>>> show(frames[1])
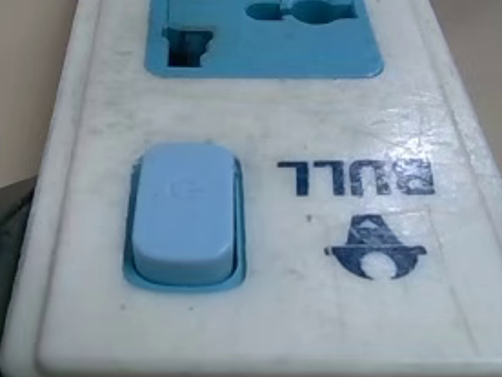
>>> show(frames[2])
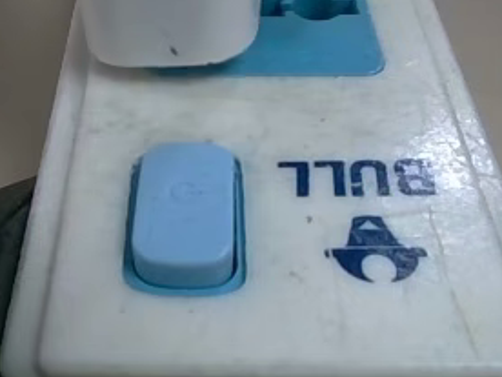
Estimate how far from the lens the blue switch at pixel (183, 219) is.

Approx. 7.8cm.

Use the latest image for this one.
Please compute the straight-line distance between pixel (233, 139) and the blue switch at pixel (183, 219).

Approx. 1.6cm.

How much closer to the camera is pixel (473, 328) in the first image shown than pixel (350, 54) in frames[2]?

2.8cm.

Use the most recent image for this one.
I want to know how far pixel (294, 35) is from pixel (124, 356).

Approx. 5.4cm.

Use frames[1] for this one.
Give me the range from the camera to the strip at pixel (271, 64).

Approx. 10.0cm.

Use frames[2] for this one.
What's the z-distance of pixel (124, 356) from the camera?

Approx. 7.0cm.

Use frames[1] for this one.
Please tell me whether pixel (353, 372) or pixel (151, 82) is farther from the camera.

Pixel (151, 82).

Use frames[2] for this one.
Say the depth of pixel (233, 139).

Approx. 9.0cm.

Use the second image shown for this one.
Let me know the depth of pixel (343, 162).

Approx. 8.9cm.

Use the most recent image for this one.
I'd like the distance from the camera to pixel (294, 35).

Approx. 10.4cm.

